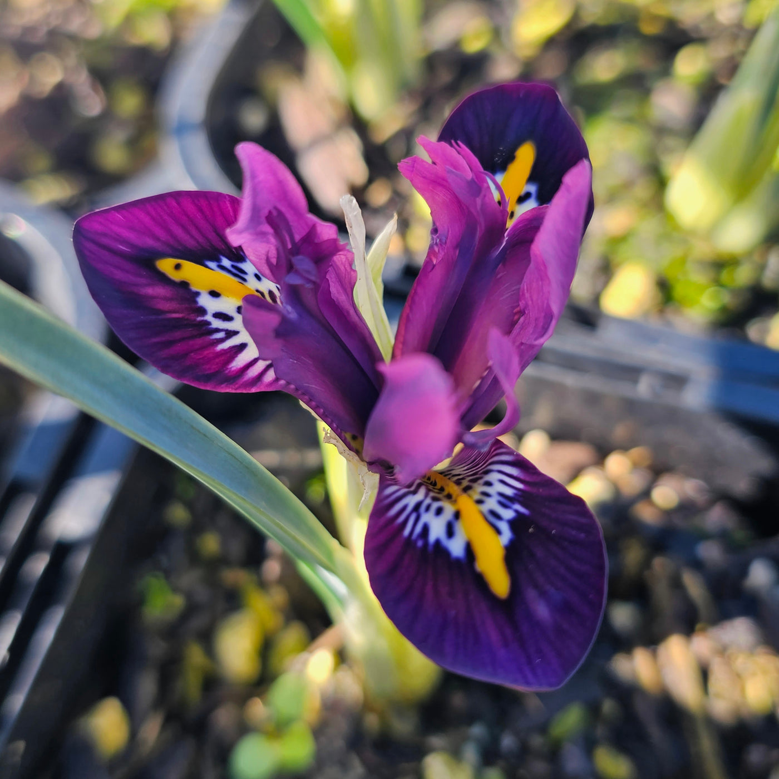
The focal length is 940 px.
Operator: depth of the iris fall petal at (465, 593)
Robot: ~8.6 cm
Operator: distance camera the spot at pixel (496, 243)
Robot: ~9.4 cm
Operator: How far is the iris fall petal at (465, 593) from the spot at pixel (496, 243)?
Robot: ~3.5 cm
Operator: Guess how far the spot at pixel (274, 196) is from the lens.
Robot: ~8.4 cm
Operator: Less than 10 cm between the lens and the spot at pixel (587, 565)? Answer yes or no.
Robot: yes
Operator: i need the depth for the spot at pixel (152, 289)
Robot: ~9.6 cm
